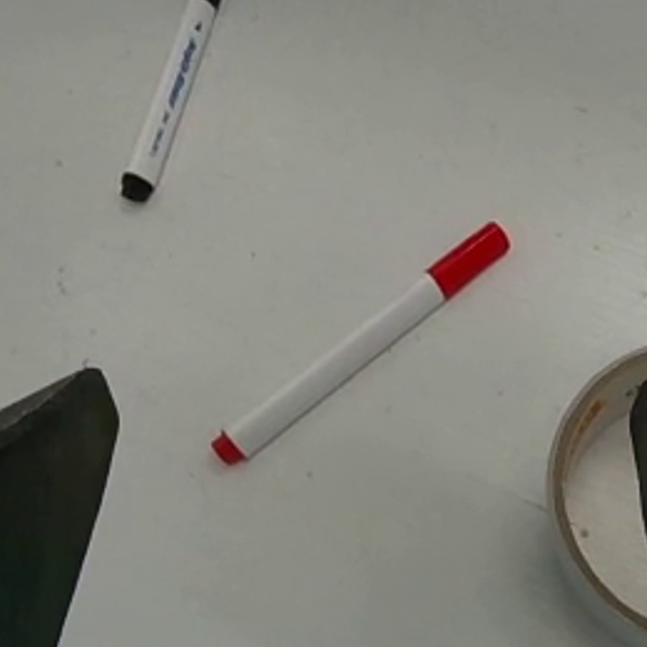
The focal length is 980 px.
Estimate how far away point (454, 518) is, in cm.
31.1
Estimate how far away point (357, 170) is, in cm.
36.9
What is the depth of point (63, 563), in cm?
13.0
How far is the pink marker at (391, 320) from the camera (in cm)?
33.1
